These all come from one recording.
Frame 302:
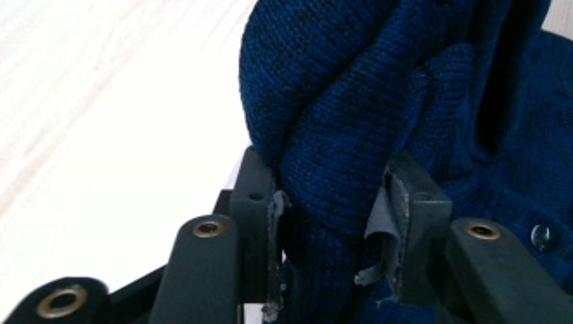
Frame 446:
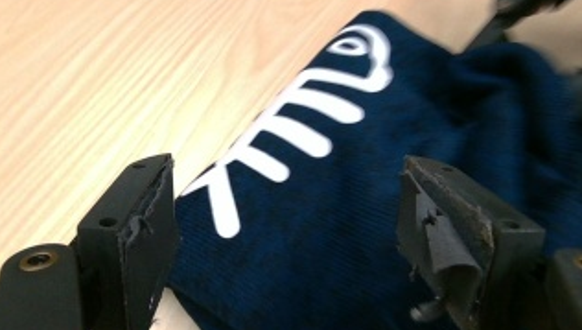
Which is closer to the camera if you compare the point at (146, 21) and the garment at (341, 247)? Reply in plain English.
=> The garment at (341, 247) is closer to the camera.
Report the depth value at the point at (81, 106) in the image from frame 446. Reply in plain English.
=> The depth is 0.243 metres.
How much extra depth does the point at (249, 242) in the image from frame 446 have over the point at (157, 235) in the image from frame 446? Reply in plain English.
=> About 0.076 metres.
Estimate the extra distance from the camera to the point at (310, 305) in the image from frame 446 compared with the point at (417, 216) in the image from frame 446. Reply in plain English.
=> 0.057 metres, approximately.
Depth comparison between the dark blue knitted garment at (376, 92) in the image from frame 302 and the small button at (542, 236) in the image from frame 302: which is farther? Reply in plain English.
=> The small button.
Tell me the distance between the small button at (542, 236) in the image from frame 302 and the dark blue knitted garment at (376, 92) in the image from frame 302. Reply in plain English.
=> Straight line: 0.151 metres.
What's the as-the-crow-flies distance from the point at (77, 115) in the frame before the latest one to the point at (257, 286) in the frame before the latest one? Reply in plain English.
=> About 0.224 metres, straight-line.
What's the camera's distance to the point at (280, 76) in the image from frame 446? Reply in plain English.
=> Roughly 0.266 metres from the viewpoint.
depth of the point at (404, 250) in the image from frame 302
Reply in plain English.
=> Estimated at 0.080 metres.
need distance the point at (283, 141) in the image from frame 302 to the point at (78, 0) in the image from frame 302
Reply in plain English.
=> The distance is about 0.303 metres.
